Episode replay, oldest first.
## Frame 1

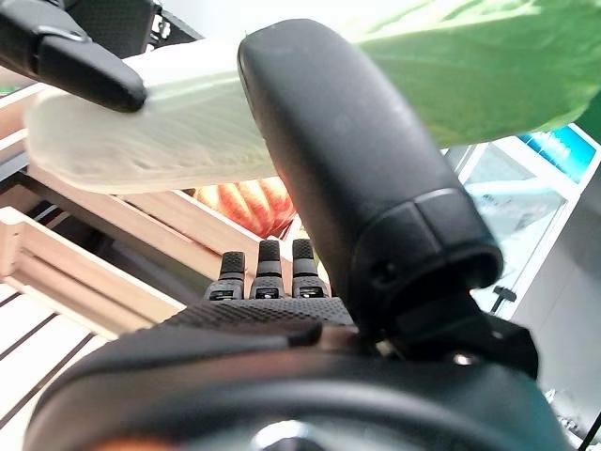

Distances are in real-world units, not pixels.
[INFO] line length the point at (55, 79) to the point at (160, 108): 5 cm.
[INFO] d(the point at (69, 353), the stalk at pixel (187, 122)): 50 cm.
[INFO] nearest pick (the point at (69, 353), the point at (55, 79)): The point at (55, 79).
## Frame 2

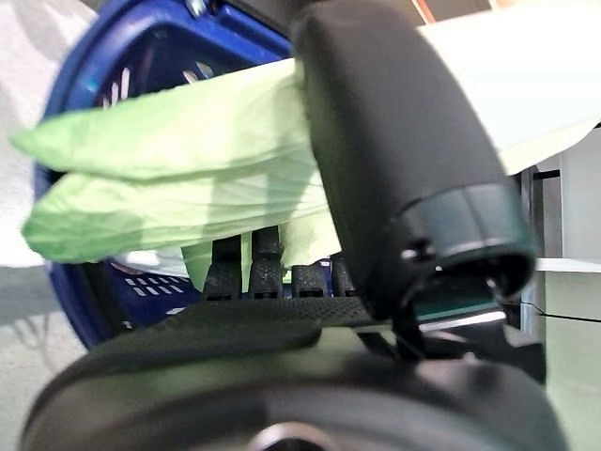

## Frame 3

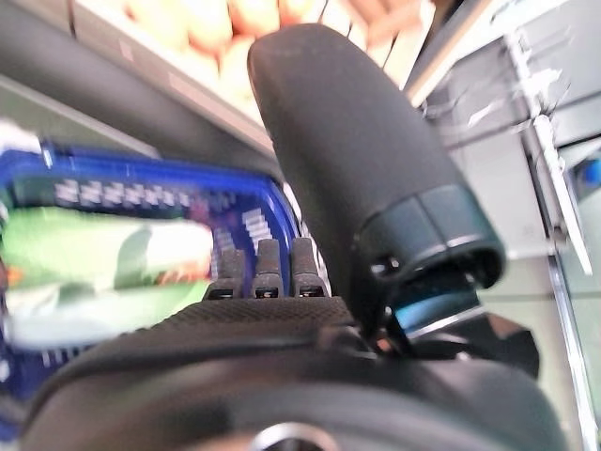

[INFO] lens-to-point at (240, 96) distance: 36 cm.
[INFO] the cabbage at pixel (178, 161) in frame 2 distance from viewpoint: 11 cm.
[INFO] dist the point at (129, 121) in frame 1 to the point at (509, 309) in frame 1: 138 cm.
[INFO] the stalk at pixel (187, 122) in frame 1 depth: 15 cm.
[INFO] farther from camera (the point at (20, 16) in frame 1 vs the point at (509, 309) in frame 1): The point at (509, 309) in frame 1.
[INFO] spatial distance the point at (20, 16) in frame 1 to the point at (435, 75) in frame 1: 19 cm.
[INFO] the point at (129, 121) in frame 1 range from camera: 15 cm.
